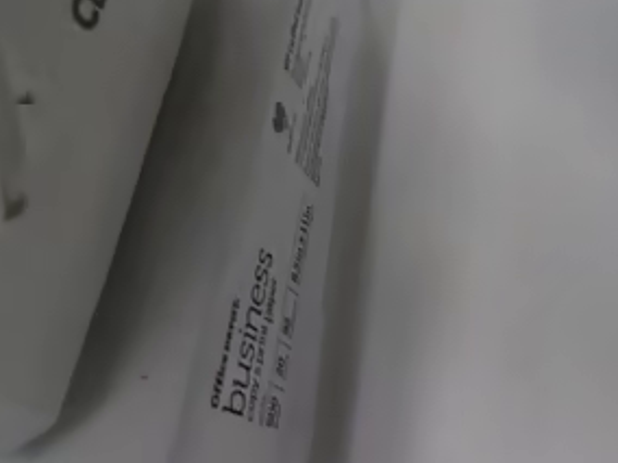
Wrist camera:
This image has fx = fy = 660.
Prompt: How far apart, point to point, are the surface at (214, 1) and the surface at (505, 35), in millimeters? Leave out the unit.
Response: 93

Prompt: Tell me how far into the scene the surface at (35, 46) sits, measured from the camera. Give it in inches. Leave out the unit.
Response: 4.9

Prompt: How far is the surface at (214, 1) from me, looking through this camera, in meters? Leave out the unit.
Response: 0.180

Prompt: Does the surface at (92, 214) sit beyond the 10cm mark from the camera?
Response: Yes

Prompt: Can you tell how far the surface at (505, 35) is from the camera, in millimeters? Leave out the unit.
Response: 210

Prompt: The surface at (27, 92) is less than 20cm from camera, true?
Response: Yes

